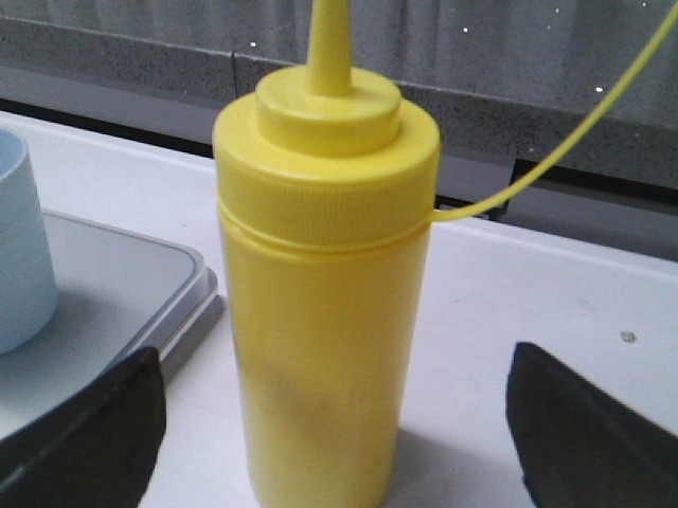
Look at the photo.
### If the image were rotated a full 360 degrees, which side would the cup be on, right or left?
Left

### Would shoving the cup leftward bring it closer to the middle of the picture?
No

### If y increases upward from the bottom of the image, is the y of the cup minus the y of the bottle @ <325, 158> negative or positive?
Negative

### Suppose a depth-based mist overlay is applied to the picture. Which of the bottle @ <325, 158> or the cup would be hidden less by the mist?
The bottle

